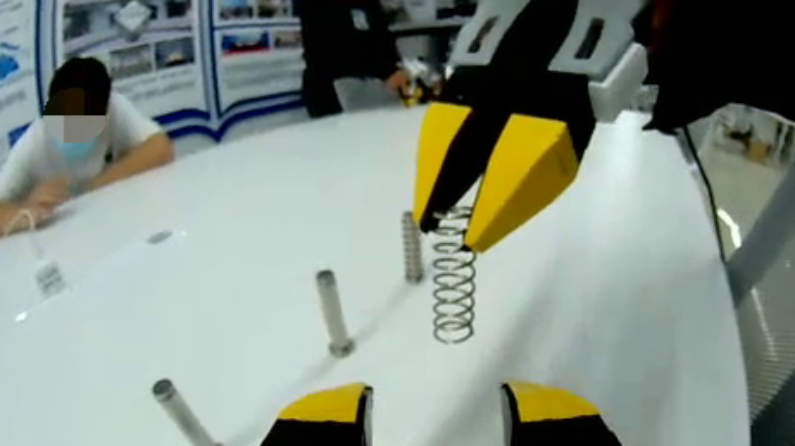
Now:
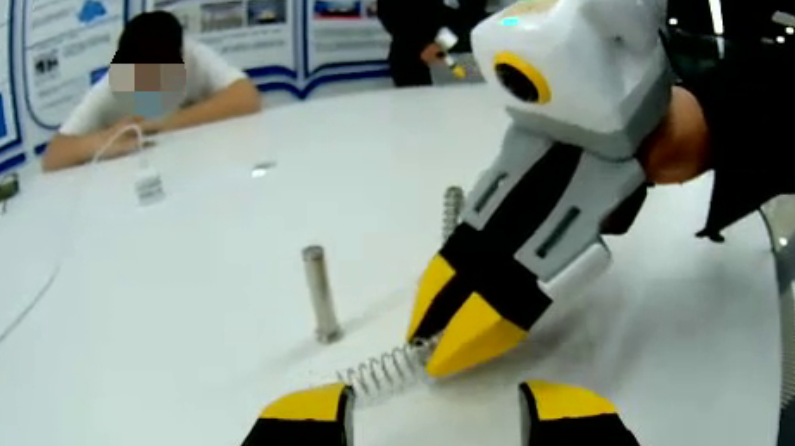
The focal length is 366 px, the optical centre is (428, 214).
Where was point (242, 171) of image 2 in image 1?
[138, 245]
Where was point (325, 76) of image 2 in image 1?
[237, 114]
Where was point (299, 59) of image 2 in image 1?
[210, 99]
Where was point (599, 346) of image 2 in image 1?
hidden
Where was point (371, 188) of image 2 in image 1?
[261, 256]
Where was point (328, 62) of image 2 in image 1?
[239, 100]
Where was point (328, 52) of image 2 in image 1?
[238, 89]
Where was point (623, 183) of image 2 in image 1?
moved
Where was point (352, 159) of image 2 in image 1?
[247, 218]
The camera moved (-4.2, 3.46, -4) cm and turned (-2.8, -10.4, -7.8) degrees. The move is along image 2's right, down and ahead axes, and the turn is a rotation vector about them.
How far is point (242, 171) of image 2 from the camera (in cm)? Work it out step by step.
Match in image 1: (138, 245)
Lens distortion: too large to triangulate
Depth by eye ≈ 46.3 cm
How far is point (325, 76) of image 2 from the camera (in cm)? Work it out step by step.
Match in image 1: (237, 114)
Lens distortion: too large to triangulate
Depth by eye ≈ 226.8 cm
